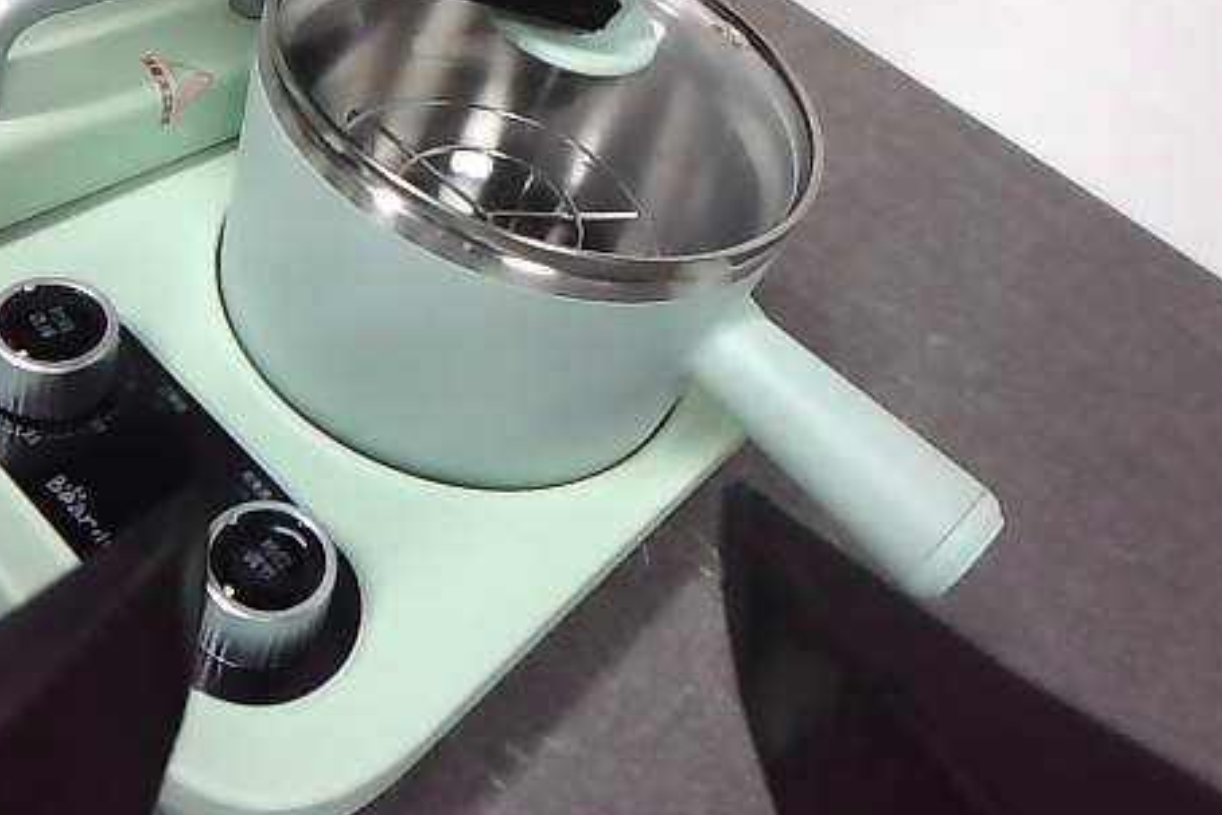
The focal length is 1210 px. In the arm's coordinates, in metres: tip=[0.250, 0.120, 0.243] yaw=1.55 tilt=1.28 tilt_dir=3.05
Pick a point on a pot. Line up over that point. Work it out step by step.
Pot: pixel (491, 243)
Where the gripper would land: below the image
Gap right in the image: about 0.024 m
Gap up in the image: about 0.139 m
Image right, in the arm's axes = (cos(yaw), sin(yaw)) = (cos(1.55), sin(1.55)) = (0.021, 1.000)
Image up, in the arm's axes = (-sin(yaw), cos(yaw)) = (-1.000, 0.021)
Move = gap right * image right + gap up * image up = 0.024 * (0.021, 1.000) + 0.139 * (-1.000, 0.021) = (-0.138, 0.027) m
New position = tip + move = (0.250, 0.120) + (-0.138, 0.027) = (0.112, 0.147) m
Distance to move = sqrt((-0.138)^2 + 0.027^2) = 0.141 m
Lined up already (within 0.02 m)? 0.141 >= 0.02, so no
